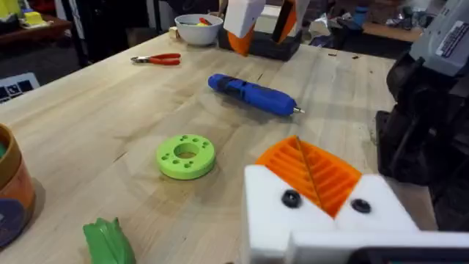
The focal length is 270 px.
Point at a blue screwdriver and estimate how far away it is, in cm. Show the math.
Pixel: (253, 96)
Edges: (208, 79), (300, 110)
Span in the image = √((300 - 208)² + (110 - 79)²) = 97 px
Real span ≈ 21.3 cm
Depth = focal length · real span / span in the image = 270 · 21.3 / 97 = 59.3 cm
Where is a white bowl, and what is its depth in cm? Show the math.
Pixel: (198, 28)
Edges: (177, 30), (218, 30)
Span in the image = 218 - 177 = 41 px
Real span ≈ 12.7 cm
Depth = focal length · real span / span in the image = 270 · 12.7 / 41 = 83.6 cm
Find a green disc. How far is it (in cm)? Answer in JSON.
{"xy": [185, 155], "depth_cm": 42.4}
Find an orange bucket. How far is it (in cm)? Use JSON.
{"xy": [11, 191], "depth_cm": 27.8}
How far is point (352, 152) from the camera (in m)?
0.459
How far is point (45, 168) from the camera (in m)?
0.395
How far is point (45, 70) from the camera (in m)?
2.755
